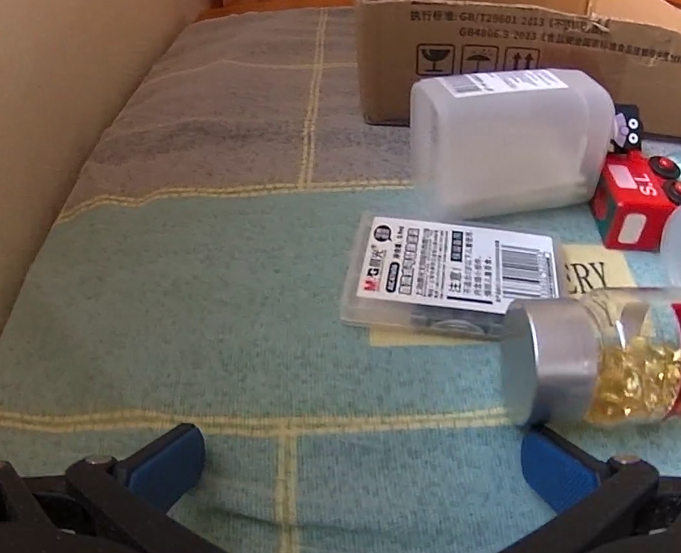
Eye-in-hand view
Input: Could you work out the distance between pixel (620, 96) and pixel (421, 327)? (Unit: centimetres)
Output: 20
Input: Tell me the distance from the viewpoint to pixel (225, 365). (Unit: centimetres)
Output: 17
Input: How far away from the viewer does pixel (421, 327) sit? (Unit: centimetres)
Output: 18
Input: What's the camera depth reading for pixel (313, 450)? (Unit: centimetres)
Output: 15
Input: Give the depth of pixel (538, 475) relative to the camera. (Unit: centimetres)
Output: 12
